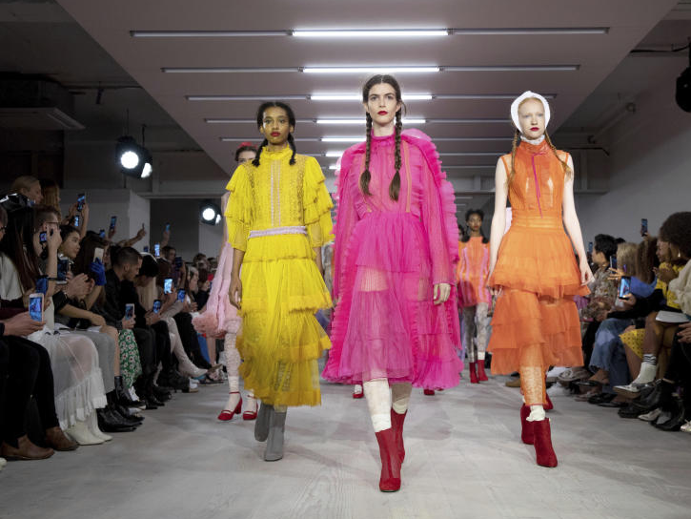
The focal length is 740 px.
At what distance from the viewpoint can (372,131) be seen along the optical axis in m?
2.88

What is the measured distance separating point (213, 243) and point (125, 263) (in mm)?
13152

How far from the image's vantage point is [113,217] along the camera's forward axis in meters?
5.47

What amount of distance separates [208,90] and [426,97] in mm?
2396

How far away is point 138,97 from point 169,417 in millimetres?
7634

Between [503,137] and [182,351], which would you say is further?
[503,137]

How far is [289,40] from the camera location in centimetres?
660

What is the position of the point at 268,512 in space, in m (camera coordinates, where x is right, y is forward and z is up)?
(-0.22, 2.18, -0.74)

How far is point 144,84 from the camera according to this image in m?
7.87

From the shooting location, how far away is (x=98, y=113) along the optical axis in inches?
468

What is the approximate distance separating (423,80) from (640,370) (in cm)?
441

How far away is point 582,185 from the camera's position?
40.9ft

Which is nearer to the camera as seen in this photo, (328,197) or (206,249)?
(328,197)

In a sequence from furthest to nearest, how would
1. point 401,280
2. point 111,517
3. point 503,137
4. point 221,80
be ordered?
1. point 503,137
2. point 221,80
3. point 401,280
4. point 111,517

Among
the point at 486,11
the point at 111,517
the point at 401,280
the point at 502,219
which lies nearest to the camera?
the point at 111,517

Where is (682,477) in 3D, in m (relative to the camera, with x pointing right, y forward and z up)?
(1.20, 2.58, -0.78)

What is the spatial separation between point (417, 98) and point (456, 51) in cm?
155

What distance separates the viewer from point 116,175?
13348 millimetres

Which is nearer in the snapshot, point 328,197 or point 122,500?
point 122,500

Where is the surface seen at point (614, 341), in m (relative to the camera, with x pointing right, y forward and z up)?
(1.77, 4.80, -0.54)

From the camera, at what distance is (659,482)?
2504mm

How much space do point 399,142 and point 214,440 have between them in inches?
67.3

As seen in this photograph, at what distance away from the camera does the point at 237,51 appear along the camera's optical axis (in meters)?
6.86
